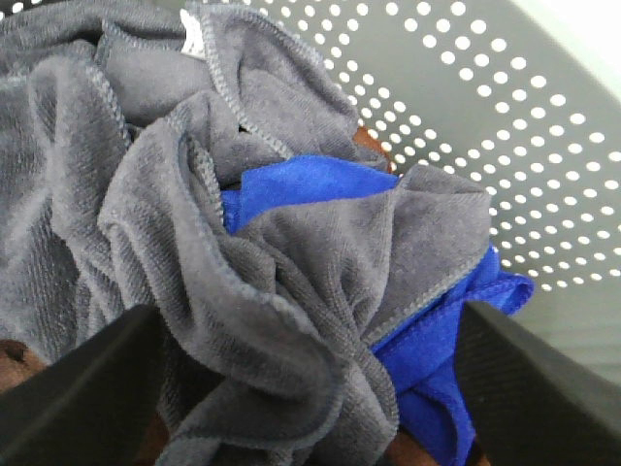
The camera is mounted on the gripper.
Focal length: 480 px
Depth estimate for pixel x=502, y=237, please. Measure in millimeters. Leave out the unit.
256

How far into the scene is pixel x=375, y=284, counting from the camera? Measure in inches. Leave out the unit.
7.3

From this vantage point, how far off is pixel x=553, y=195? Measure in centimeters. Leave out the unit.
21.6

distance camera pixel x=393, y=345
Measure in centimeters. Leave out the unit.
21.0

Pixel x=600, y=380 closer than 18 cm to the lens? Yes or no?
Yes

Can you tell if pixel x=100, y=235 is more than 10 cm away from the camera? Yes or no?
Yes

